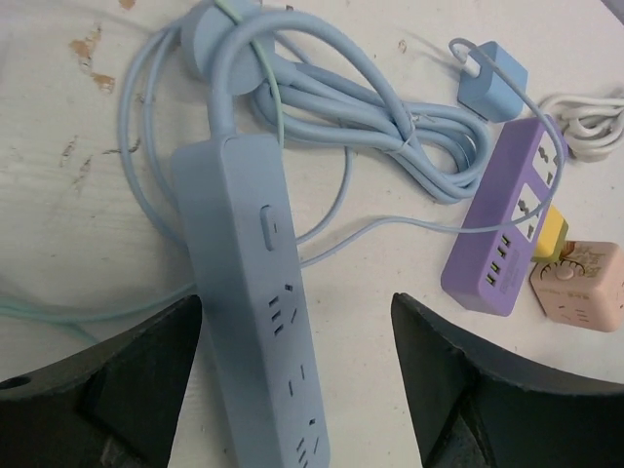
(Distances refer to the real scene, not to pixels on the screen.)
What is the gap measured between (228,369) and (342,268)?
0.320ft

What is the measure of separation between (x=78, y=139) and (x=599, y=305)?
36.7 centimetres

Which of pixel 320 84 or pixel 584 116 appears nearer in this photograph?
pixel 320 84

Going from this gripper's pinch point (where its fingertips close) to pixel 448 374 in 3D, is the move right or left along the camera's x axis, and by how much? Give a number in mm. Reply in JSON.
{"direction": "right", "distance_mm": 38}

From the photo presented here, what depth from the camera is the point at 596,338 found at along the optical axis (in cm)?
42.0

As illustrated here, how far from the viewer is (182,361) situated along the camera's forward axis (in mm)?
126

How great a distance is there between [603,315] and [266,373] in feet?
0.98

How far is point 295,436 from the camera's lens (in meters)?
0.16

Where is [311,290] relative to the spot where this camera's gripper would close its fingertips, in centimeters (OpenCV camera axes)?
(0.4, 0.6, 6.8)

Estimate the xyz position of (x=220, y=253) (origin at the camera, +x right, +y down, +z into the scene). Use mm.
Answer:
(-35, 6, 137)

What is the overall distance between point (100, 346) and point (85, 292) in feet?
0.25

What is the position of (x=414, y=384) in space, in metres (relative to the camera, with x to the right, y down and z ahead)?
(0.030, 0.045, 0.117)

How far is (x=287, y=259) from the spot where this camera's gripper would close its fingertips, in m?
0.02

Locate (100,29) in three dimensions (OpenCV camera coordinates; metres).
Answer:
(-0.090, -0.086, 0.156)

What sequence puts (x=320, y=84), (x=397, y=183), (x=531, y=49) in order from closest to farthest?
(x=320, y=84) < (x=397, y=183) < (x=531, y=49)

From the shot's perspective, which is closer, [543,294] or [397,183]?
[397,183]

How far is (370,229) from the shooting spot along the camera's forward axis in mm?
235

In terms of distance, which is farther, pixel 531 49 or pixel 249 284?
pixel 531 49

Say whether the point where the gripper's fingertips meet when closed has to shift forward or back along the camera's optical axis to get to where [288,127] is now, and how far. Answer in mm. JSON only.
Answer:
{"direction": "forward", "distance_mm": 33}

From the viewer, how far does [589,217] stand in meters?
0.40

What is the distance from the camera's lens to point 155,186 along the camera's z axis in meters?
0.17

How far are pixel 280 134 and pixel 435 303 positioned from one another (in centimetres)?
17.0

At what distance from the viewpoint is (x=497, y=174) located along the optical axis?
287mm

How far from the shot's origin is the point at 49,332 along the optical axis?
0.15 metres

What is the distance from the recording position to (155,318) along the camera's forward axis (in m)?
0.12

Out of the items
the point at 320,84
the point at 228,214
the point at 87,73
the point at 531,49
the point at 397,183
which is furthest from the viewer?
the point at 531,49

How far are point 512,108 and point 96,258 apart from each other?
279 millimetres
